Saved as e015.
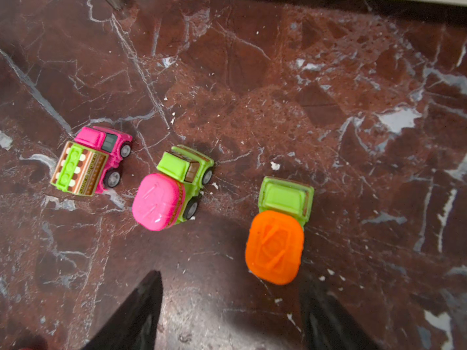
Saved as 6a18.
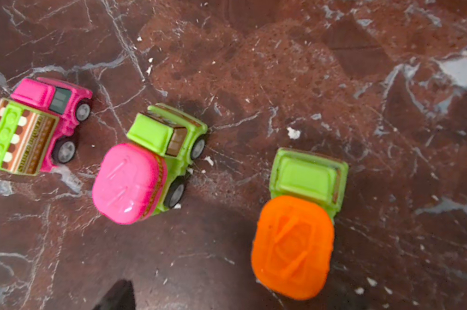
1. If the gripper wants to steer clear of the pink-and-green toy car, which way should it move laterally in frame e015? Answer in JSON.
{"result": "right"}
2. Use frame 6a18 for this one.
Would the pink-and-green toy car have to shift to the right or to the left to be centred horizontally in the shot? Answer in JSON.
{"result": "right"}
